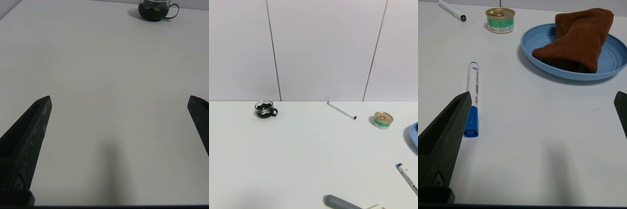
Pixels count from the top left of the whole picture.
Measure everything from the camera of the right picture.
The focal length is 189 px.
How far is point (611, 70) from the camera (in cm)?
33.7
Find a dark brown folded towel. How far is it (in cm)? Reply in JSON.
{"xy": [577, 39], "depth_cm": 32.0}
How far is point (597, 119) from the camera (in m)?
0.257
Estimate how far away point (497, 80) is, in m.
0.307
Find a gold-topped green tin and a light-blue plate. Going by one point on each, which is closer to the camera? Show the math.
Gold-topped green tin: pixel (499, 20), depth ~ 40.9 cm
Light-blue plate: pixel (617, 55), depth ~ 36.3 cm
Comparison: 36.3 < 40.9
Closer to the camera: light-blue plate
